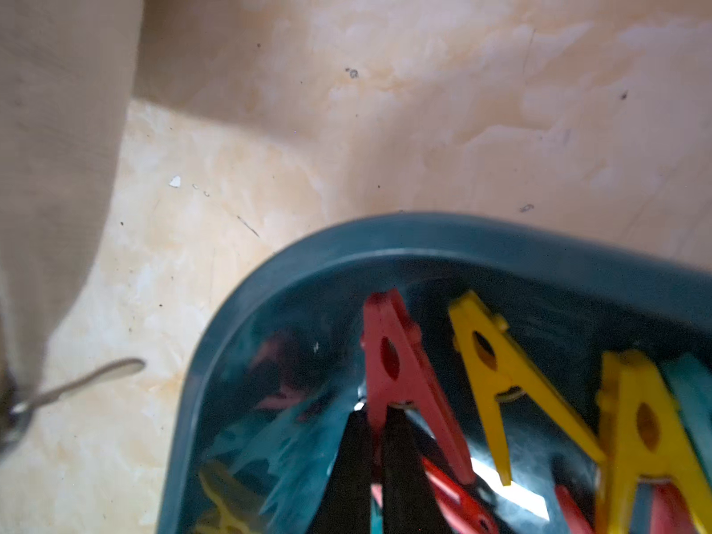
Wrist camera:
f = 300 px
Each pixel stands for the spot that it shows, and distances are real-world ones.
The estimated distance from the point at x=597, y=22 to the point at x=343, y=403 is 13.5 centimeters.
From the lens, the point at x=343, y=403 is about 10.4 centimeters away.
The camera sees the point at x=485, y=193 at a depth of 9.8 centimeters.
The camera's distance to the point at x=494, y=117 comes out to 9.6 centimeters.
Ranking the point at x=597, y=22 and the point at x=285, y=503 by depth, the farther comes out as the point at x=285, y=503.
